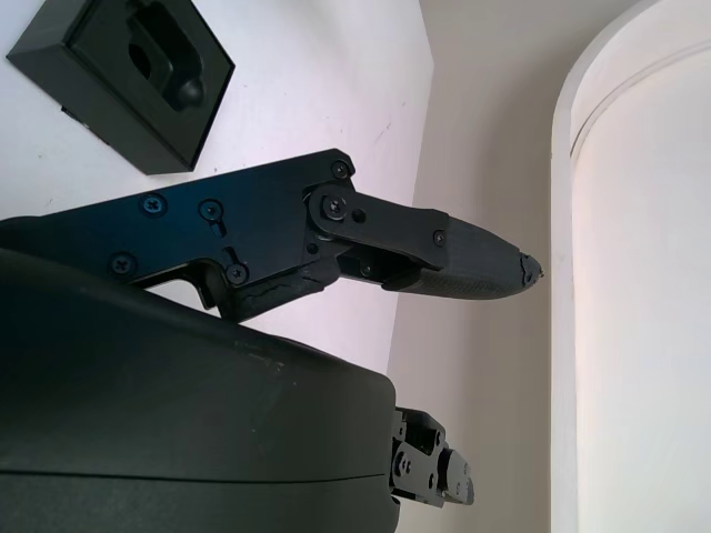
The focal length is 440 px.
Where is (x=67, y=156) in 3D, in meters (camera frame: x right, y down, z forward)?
(-0.157, -0.059, 0.228)

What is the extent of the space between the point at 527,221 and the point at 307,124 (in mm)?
438

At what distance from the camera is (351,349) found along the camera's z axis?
599 millimetres

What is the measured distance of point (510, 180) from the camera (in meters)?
0.774

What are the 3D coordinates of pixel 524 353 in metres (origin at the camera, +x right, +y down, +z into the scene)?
(0.222, 0.119, 0.603)

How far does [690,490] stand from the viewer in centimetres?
51.6

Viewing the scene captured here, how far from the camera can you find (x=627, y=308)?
23.67 inches

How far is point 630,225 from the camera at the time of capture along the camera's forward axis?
2.095ft

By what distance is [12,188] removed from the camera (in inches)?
8.06

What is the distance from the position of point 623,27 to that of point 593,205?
267mm

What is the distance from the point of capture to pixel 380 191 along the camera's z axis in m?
0.690

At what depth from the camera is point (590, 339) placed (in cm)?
60.4

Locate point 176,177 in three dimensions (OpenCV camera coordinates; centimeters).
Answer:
(-12.7, -6.1, 29.4)

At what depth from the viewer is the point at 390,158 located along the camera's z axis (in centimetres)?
72.6

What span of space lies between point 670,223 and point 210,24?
640 millimetres

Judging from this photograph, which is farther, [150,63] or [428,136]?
[428,136]

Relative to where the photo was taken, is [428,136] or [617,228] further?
[428,136]

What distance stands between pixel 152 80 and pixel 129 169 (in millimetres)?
54

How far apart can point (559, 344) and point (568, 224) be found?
0.153 meters

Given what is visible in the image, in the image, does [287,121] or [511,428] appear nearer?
[287,121]

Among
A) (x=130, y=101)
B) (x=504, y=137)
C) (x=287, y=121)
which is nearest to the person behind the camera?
(x=130, y=101)

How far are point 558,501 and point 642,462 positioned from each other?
16.7 cm

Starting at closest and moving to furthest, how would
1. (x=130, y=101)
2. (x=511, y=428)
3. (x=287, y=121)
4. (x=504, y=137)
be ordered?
(x=130, y=101), (x=287, y=121), (x=511, y=428), (x=504, y=137)
